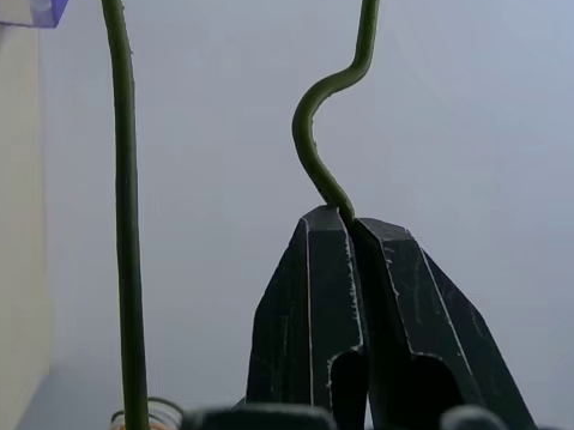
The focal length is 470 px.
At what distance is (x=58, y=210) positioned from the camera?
1.932ft

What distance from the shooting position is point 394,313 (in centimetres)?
6.5

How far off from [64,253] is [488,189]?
1.843ft

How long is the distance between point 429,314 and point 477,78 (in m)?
0.616

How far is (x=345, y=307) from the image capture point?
64mm

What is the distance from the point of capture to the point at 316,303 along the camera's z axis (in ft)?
0.211

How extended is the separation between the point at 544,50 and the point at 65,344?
734 mm

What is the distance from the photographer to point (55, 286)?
0.610 m

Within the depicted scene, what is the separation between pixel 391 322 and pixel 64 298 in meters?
0.630

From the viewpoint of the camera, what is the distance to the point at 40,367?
1.975ft

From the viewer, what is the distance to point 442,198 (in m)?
0.640

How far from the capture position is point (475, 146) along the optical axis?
0.626m

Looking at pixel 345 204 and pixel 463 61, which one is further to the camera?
pixel 463 61

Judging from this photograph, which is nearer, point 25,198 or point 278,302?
point 278,302

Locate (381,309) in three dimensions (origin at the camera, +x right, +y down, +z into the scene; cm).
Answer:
(1.4, 1.4, 6.8)

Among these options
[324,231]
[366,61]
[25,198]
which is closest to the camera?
[324,231]

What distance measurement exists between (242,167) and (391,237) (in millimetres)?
528

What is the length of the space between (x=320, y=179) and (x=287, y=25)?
519mm

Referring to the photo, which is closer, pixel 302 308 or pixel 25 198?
pixel 302 308

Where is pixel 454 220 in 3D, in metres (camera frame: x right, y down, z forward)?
(0.235, 0.008, 0.650)

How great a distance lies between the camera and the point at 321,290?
67 mm

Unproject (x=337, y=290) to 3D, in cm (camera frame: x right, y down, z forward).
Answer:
(0.7, 1.1, 6.7)

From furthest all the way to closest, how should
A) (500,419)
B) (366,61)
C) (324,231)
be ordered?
(366,61), (324,231), (500,419)
